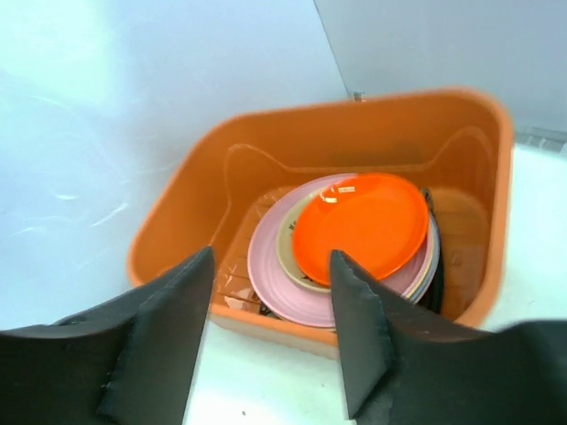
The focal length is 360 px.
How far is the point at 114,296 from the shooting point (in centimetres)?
59.5

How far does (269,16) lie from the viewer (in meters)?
0.578

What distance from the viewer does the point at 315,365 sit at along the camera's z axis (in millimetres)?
423

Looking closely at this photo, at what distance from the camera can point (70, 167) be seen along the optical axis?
0.484 meters

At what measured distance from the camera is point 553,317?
353 millimetres

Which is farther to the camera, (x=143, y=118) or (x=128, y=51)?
(x=143, y=118)

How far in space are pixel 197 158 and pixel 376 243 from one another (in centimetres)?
28.2

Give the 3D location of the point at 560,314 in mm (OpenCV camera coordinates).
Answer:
(279, 103, 353)

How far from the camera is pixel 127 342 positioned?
6.1 cm

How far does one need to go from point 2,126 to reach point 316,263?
403 mm

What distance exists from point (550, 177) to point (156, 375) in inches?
20.88

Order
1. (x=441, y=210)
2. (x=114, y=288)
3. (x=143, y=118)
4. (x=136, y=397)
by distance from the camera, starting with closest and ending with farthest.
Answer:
(x=136, y=397), (x=441, y=210), (x=143, y=118), (x=114, y=288)

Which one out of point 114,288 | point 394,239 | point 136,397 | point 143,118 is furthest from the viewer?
point 114,288

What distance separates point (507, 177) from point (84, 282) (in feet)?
1.896

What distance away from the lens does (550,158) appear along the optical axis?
18.45 inches

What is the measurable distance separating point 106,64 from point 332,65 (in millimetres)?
412

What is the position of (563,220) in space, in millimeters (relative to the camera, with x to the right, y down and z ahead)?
(325, 9, 409)

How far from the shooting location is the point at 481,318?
24.8 cm

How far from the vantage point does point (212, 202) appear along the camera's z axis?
1.797ft

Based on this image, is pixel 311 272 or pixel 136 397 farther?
pixel 311 272

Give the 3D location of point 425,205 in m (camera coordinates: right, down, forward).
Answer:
(0.154, -0.007, 0.387)

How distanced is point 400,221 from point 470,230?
95mm

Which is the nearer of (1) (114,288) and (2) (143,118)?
(2) (143,118)
